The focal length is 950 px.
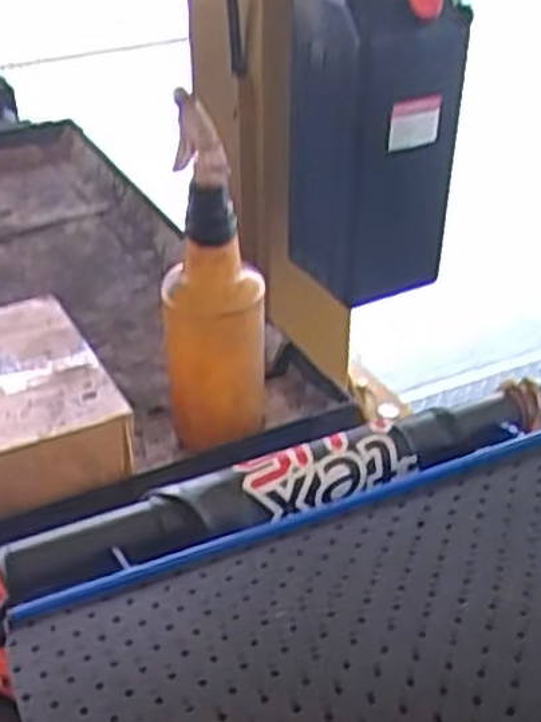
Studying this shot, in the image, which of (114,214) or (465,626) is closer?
(465,626)

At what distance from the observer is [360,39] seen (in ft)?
4.019

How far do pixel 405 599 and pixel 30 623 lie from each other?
20.1cm

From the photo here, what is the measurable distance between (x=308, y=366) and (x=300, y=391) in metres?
0.030

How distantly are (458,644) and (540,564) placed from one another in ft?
0.268

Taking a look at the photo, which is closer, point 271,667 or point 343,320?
point 271,667

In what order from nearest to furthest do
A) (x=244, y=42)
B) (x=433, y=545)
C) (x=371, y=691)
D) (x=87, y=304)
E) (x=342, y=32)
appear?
(x=371, y=691), (x=433, y=545), (x=87, y=304), (x=342, y=32), (x=244, y=42)

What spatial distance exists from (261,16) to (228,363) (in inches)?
28.24

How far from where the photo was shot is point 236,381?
0.806 m

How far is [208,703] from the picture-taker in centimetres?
43.4

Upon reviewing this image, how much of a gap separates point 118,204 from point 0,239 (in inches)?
6.44

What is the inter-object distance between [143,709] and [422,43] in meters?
0.991

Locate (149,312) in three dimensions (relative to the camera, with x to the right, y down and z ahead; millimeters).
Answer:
(-133, -52, 1045)

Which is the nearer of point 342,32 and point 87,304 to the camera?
point 87,304

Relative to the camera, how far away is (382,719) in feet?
1.407

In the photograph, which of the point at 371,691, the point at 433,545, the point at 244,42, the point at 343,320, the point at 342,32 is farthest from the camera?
the point at 343,320

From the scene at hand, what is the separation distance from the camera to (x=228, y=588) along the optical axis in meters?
0.510

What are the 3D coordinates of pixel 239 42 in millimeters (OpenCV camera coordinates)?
(-46, -456, 1404)

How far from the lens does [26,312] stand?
0.919 meters

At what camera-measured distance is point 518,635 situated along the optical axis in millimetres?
471

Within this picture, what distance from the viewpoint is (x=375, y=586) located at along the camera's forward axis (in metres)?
0.505

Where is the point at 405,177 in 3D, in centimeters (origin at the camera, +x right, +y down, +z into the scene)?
(18.4, -24.9, 132.1)

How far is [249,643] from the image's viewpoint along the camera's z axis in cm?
46.7
